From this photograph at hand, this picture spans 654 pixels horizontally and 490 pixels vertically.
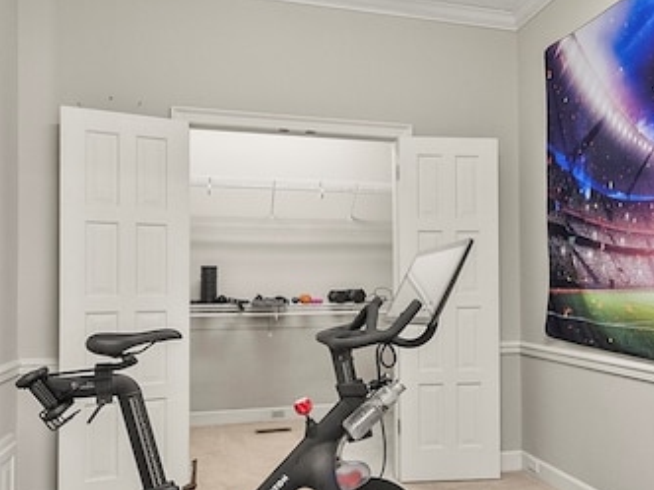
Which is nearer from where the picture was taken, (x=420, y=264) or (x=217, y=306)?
(x=420, y=264)

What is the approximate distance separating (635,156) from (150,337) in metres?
2.32

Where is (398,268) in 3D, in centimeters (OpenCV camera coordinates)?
(47, 15, 387)

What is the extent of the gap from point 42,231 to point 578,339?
3.02 metres

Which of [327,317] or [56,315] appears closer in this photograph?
[56,315]

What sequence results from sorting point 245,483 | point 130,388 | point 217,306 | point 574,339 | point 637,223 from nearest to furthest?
point 130,388
point 637,223
point 574,339
point 245,483
point 217,306

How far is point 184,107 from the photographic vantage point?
3.82m

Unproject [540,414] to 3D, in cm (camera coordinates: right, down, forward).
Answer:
(136, 108, 369)

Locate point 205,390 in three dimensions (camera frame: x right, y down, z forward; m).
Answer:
(-1.07, 1.33, 5.71)

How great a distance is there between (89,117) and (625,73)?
111 inches

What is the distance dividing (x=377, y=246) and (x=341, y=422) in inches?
161

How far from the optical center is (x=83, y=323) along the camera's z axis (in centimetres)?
347

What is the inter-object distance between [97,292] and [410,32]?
2499 millimetres

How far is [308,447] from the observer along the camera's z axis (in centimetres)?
210

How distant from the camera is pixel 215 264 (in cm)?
586

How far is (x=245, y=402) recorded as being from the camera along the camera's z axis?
5.76m

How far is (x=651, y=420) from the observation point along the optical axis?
268cm

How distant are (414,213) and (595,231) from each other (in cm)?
116

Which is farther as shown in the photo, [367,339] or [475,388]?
[475,388]

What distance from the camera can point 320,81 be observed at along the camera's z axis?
3971mm

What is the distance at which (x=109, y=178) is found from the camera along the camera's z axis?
3579mm

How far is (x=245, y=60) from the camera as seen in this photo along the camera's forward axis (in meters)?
3.92

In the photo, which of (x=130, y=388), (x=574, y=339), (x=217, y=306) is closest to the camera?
(x=130, y=388)
